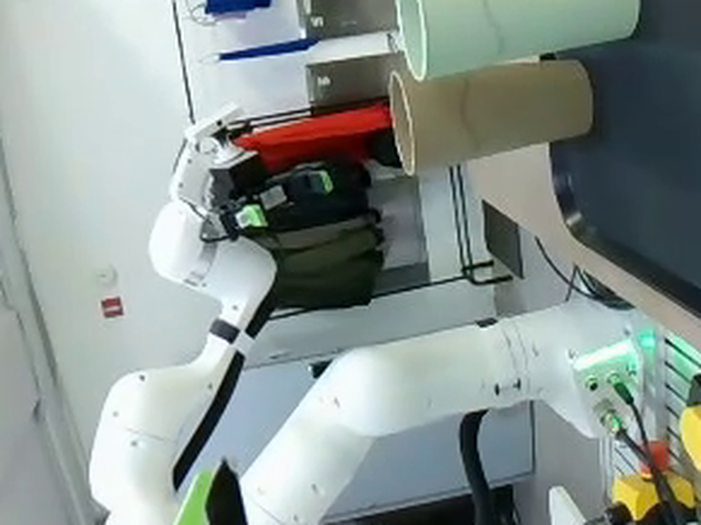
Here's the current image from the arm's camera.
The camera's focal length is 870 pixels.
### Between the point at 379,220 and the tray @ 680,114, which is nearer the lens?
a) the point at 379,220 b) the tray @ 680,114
b

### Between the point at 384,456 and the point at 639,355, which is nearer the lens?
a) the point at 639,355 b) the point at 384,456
a

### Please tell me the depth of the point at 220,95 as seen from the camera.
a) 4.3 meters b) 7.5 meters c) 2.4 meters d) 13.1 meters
a

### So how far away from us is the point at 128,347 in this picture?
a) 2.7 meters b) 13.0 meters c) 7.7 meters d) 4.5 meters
d

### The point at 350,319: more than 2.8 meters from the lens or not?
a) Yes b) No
a

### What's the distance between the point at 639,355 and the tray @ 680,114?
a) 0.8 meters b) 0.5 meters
b

